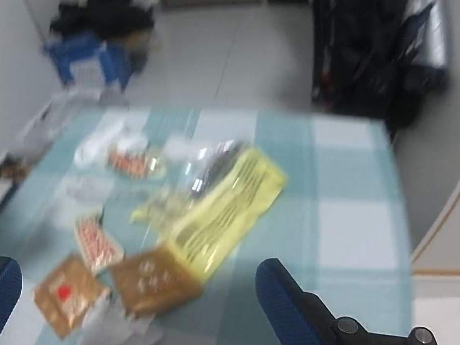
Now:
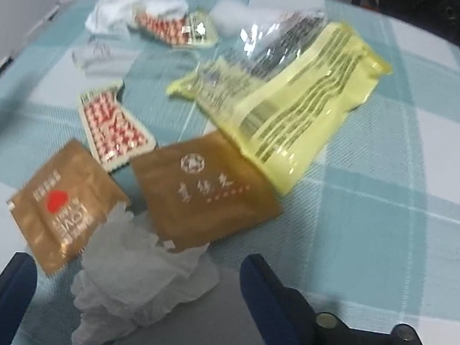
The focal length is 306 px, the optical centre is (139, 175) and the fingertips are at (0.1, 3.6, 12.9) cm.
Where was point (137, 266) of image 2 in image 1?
[113, 329]
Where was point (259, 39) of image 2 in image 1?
[192, 172]
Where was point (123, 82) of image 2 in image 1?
[103, 209]
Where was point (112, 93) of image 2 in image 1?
[96, 218]
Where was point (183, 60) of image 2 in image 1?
[142, 191]
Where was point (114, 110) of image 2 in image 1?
[97, 231]
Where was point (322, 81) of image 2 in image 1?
[236, 199]
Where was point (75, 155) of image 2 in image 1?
[74, 263]
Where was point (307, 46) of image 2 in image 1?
[226, 174]
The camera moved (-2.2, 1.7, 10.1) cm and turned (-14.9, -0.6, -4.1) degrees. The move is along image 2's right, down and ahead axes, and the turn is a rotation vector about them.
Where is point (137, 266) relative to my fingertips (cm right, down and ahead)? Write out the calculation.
In image 1: (113, 329)
Lens distortion: too large to triangulate
Depth ≈ 11.8 cm
Right of the camera = (x - centre x) * depth / focal length = (137 - 139) * 11.8 / 306 = -0.1 cm
Down from the camera = (y - centre y) * depth / focal length = (266 - 175) * 11.8 / 306 = 3.5 cm
Offset = (right, down, depth) - fingertips = (-0.1, 3.5, 11.8) - (0.1, 3.6, 12.9) = (-0.2, -0.1, -1.1) cm
Would the fingertips close on that exact spot? yes
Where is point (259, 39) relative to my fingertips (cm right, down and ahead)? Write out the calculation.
In image 1: (192, 172)
Lens distortion: too large to triangulate
Depth ≈ 19.1 cm
Right of the camera ≈ 8.5 cm
Down from the camera ≈ -9.7 cm
Offset = (right, down, depth) - fingertips = (8.5, -9.7, 19.1) - (0.1, 3.6, 12.9) = (8.4, -13.3, 6.2) cm
Would the fingertips close on that exact spot? no
